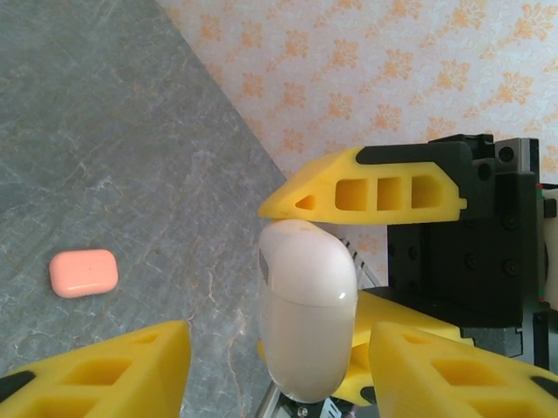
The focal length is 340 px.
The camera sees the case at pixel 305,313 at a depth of eight centimetres.
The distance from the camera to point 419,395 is six centimetres.
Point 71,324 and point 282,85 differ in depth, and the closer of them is point 71,324.
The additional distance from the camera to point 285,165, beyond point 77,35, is twenty-nine centimetres.
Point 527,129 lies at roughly fifty-six centimetres from the camera.
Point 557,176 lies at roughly fifty-eight centimetres from the camera.
